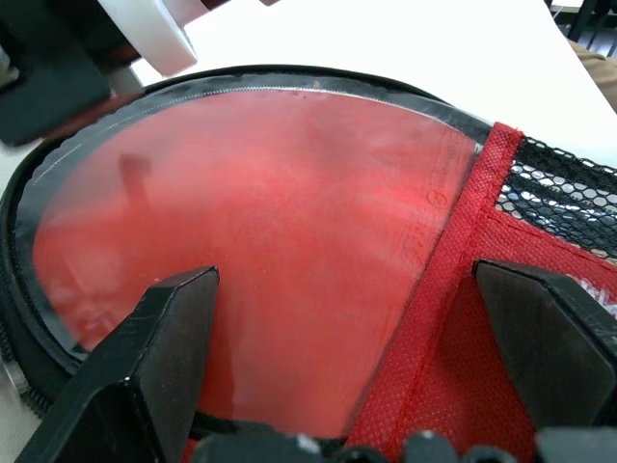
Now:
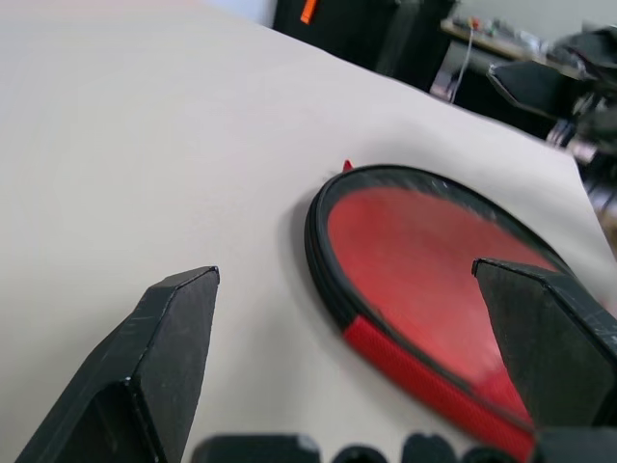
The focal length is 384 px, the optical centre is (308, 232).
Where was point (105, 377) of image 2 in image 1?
on the gripper
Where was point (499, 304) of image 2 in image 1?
on the gripper
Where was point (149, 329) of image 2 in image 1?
on the gripper
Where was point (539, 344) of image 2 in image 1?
on the gripper
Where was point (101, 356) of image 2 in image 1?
on the gripper
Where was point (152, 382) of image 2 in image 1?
on the gripper
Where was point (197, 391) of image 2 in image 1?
on the gripper
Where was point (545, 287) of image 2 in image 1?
on the gripper
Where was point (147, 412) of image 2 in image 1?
on the gripper
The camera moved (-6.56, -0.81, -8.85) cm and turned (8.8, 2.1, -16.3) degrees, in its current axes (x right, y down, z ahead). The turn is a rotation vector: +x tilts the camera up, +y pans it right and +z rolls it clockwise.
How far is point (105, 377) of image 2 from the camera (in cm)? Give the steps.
In image 1: it moves with the camera, so can't triangulate
Estimated depth ≈ 5.8 cm
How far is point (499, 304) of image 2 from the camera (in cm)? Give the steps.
In image 1: it moves with the camera, so can't triangulate
Estimated depth ≈ 9.0 cm
